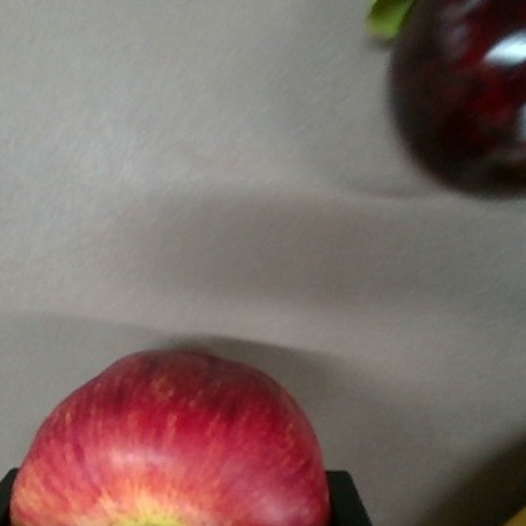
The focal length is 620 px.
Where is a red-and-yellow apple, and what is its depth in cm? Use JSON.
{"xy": [166, 483], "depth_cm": 12.0}
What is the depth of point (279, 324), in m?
0.186
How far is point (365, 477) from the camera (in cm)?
18.8
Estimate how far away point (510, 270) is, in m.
0.177
